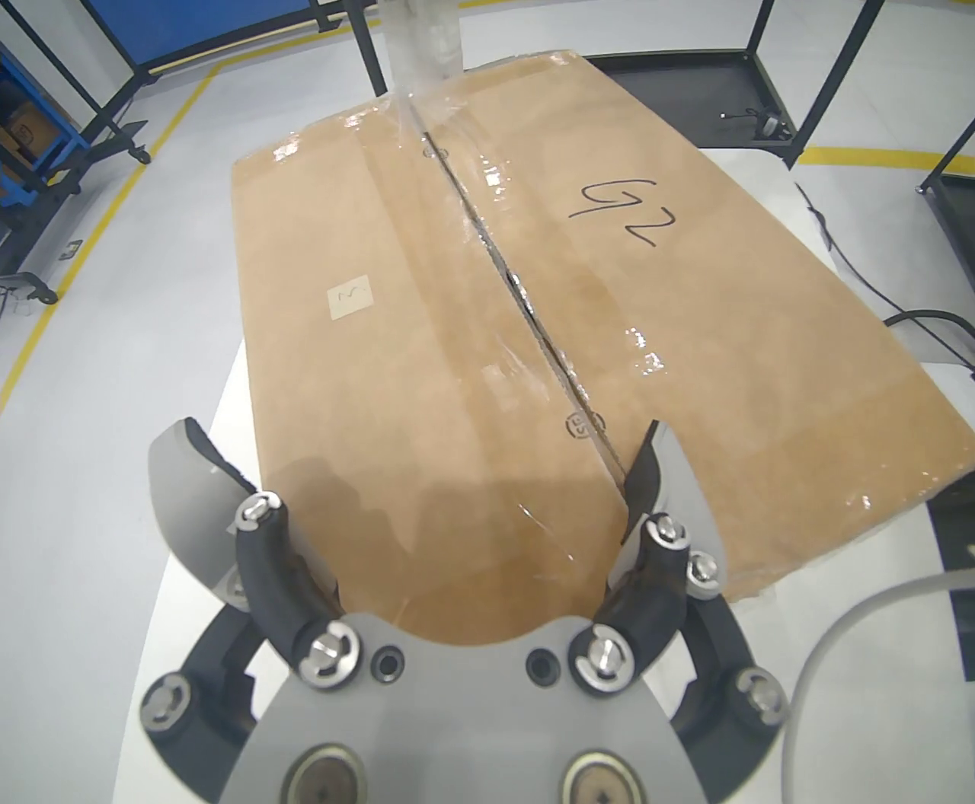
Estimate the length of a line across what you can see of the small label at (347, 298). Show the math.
Real span: about 2.1 cm
Opposite edges: (328, 306), (370, 289)
Span in the image = sqrt((370 - 328)^2 + (306 - 289)^2) = 45 px
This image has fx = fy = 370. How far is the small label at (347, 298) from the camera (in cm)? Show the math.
Depth = focal length * real span / span in the image = 370 * 2.1 / 45 = 17.3 cm
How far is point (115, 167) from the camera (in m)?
1.961
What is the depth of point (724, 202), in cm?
15.8
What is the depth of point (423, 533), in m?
0.114
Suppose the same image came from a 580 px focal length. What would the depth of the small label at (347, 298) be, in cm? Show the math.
Depth = focal length * real span / span in the image = 580 * 2.1 / 45 = 27.1 cm
